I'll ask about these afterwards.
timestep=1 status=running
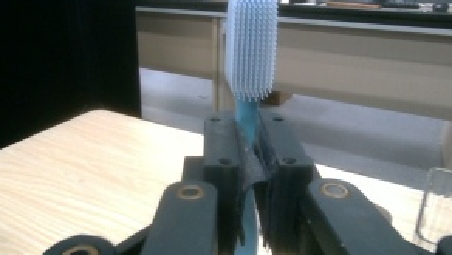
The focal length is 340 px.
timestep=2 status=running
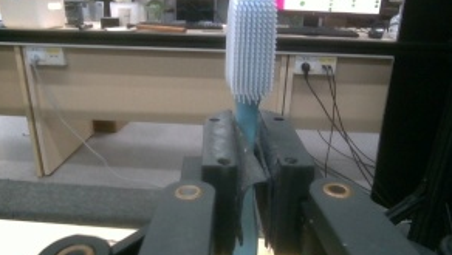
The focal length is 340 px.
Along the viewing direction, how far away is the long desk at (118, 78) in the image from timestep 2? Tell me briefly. About 1.37 m.
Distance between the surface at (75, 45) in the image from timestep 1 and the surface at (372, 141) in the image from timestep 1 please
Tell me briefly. Approximately 1.57 m.
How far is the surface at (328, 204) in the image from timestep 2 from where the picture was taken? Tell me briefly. 0.07 m from the camera.
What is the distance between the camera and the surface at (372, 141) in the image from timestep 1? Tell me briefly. Depth: 1.86 m.
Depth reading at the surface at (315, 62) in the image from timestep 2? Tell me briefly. I'd estimate 1.36 m.
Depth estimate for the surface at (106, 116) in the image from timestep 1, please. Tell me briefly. About 0.65 m.
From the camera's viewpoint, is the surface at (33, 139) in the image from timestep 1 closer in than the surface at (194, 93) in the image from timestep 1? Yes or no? Yes.
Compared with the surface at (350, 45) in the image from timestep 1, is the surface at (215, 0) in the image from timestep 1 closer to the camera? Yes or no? Yes.
